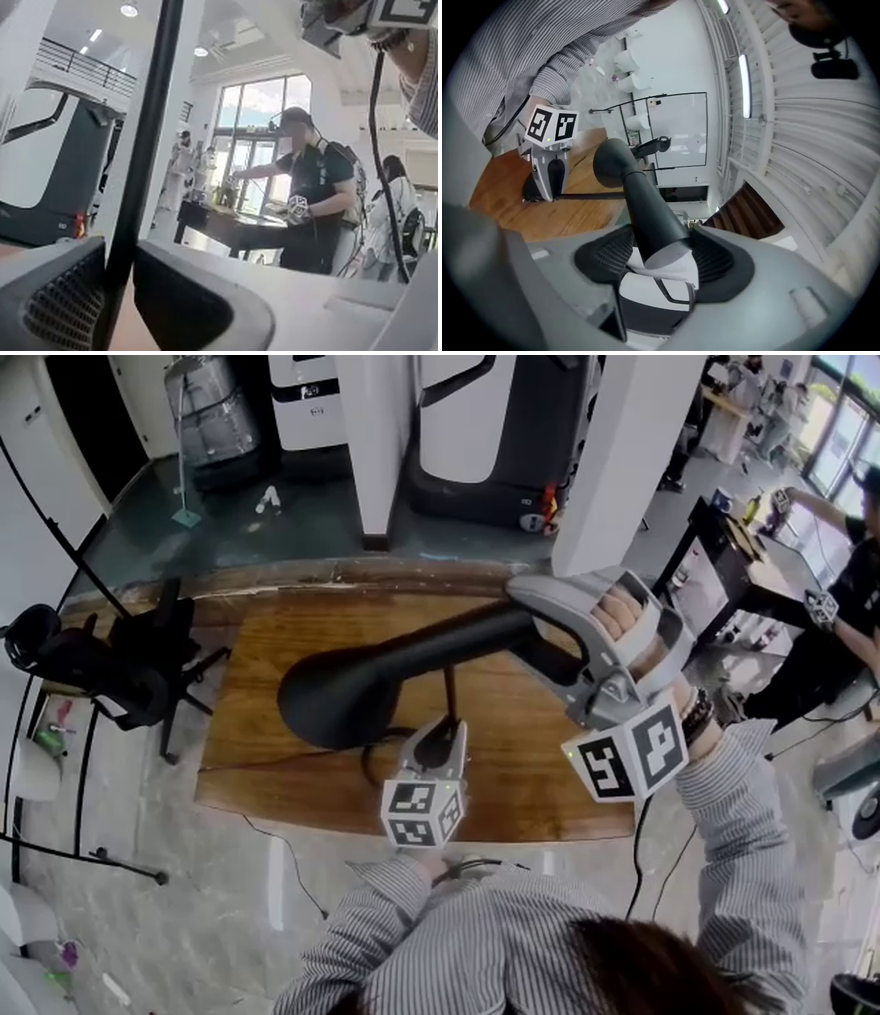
- I'd like to know the distance between the spot at pixel (37, 189) and the thin upright lamp stem near (156, 82).
- Looks like 1.365 m.
- I'd like to know the distance between the spot at pixel (126, 5) and the spot at pixel (13, 242).
- Looks like 6.348 m.
- I'd like to know the distance between the spot at pixel (155, 297) and the spot at pixel (49, 202).
- Looks like 1.368 m.
